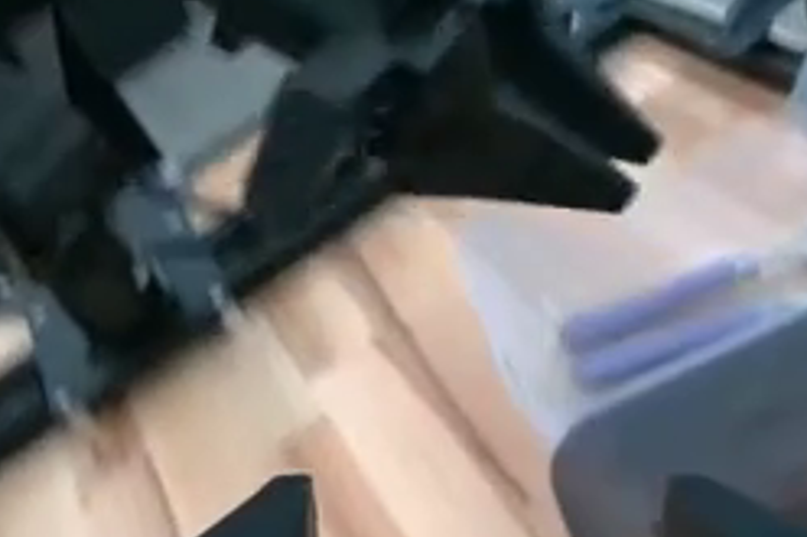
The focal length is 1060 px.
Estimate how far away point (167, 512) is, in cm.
54.0
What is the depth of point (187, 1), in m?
0.341
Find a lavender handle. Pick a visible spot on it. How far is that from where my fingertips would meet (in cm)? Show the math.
Where the fingertips would meet: pixel (506, 509), depth ≈ 10.9 cm
Lavender handle: pixel (603, 323), depth ≈ 49.6 cm
Ahead = object depth − fingertip depth = 49.6 − 10.9 = 38.7 cm
Right of the fingertips ≈ 8.3 cm
Down from the fingertips ≈ -2.1 cm
Distance = √(ahead² + right² + down²) = √(38.7² + 8.3² + (-2.1)²) = 39.6 cm
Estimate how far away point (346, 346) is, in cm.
57.4
